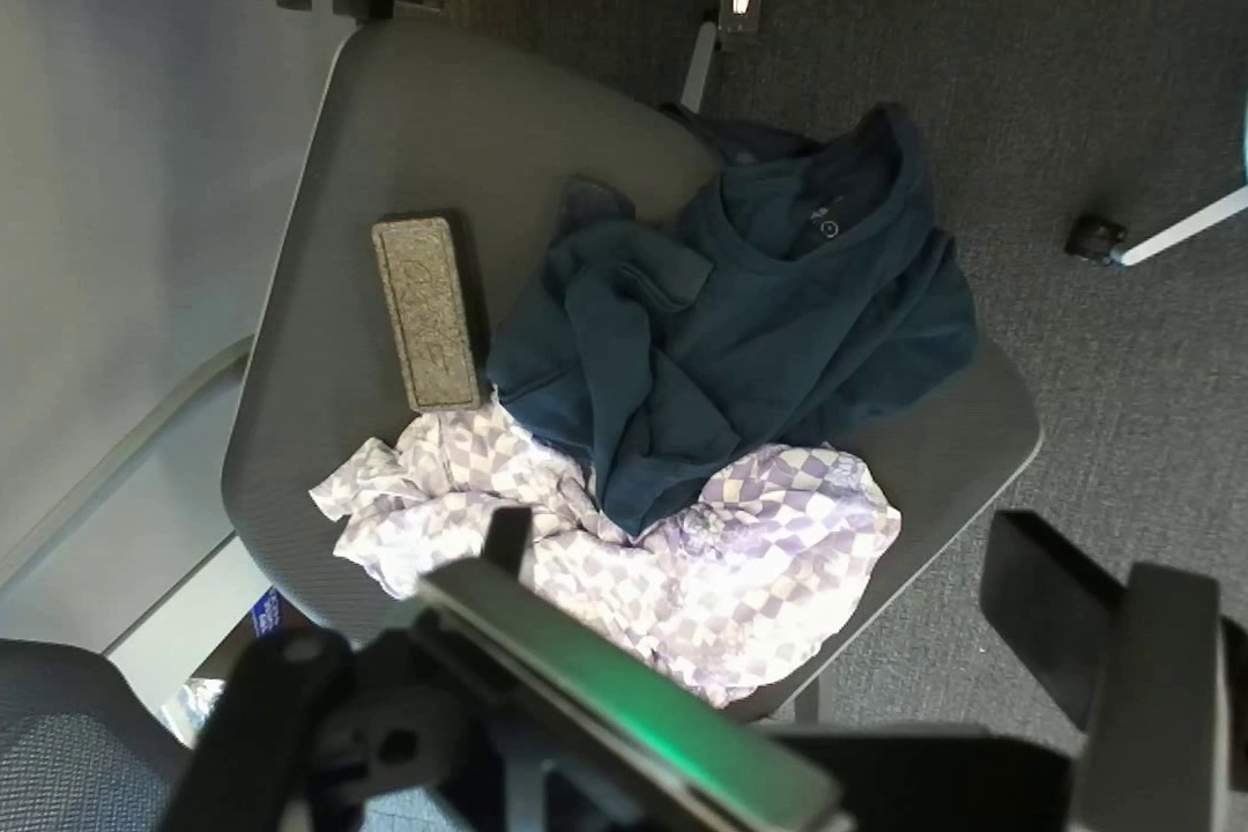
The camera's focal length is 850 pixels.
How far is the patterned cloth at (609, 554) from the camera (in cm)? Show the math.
Actual size: about 37.1 cm
Edges: (328, 517), (862, 589)
Size in the image = sqrt((862 - 328)^2 + (589 - 517)^2) = 539 px
Distance = focal length * actual size / size in the image = 850 * 37.1 / 539 = 58.5 cm
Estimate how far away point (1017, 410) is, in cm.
51.4
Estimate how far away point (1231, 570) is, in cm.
133.0
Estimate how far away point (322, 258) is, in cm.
54.0
